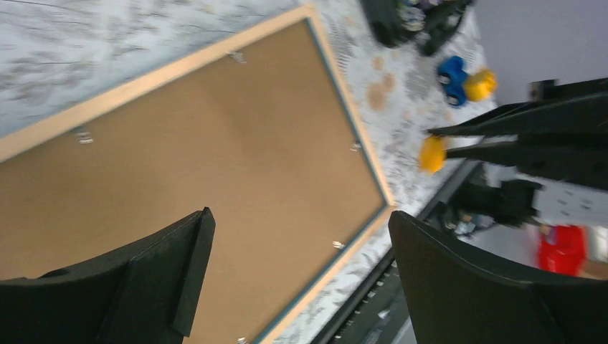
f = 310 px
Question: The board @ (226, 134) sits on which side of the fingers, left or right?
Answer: left

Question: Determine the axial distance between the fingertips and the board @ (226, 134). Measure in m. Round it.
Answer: around 0.18 m

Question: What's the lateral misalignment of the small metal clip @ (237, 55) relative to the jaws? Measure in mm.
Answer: left by 76 mm

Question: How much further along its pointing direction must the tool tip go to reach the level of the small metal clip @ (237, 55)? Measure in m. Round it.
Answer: around 0.25 m

